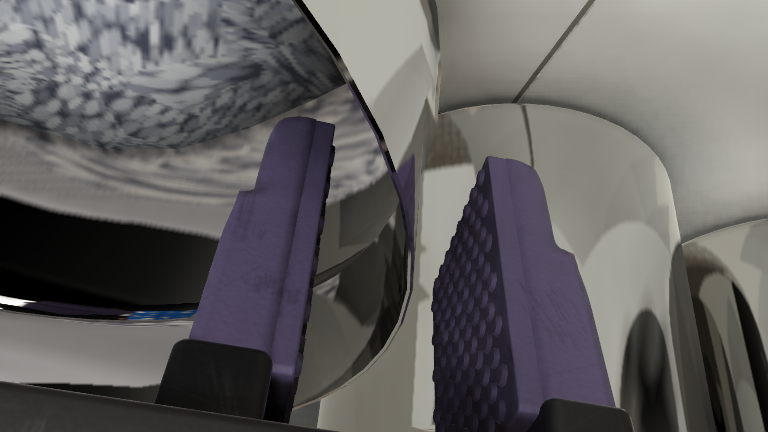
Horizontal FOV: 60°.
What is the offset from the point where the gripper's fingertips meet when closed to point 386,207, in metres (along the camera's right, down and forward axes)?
(0.000, -0.002, 0.012)

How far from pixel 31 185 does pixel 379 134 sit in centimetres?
19.3

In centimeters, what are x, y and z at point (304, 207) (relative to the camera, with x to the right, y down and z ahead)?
(-1.2, -0.1, 10.0)

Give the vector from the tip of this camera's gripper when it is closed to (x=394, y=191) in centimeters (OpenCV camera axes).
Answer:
(0.1, -0.5, 0.8)

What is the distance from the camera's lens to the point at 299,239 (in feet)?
0.310

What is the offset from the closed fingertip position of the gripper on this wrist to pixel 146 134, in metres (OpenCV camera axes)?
(-0.080, -0.027, 0.091)

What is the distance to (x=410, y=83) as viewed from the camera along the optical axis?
0.085 metres

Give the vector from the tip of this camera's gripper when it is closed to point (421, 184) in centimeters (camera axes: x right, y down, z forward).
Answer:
(1.8, -1.6, 21.7)

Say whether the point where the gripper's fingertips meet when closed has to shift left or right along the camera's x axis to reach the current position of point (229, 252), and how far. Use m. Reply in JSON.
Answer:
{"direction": "left", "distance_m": 0.022}

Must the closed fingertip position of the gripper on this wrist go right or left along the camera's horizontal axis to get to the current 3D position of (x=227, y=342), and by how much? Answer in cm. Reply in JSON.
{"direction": "left", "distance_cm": 1.9}

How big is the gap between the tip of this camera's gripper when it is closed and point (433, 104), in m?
0.029

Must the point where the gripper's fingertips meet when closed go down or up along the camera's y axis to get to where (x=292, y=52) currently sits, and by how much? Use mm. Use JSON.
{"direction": "up", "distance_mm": 44}

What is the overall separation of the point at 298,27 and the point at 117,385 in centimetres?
10.9

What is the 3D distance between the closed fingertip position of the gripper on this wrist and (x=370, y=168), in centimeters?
3.3

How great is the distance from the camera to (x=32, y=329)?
19.7 cm

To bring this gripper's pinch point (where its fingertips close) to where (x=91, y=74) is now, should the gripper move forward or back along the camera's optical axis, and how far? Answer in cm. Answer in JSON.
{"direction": "forward", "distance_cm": 5.9}

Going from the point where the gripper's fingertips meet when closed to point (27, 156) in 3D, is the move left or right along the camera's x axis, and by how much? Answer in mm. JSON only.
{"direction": "left", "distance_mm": 122}

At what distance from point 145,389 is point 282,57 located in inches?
3.88

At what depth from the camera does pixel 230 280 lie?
0.281ft

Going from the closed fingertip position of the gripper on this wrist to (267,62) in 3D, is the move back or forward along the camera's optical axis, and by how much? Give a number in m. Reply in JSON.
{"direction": "forward", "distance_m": 0.058}
